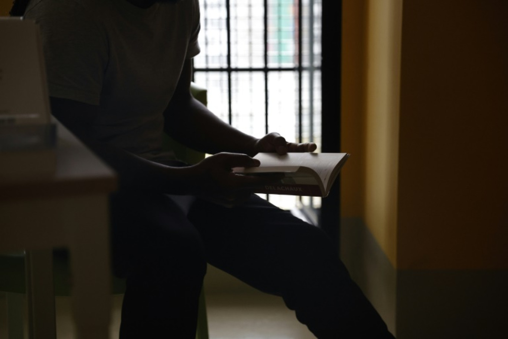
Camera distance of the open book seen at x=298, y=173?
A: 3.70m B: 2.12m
B: 2.12m
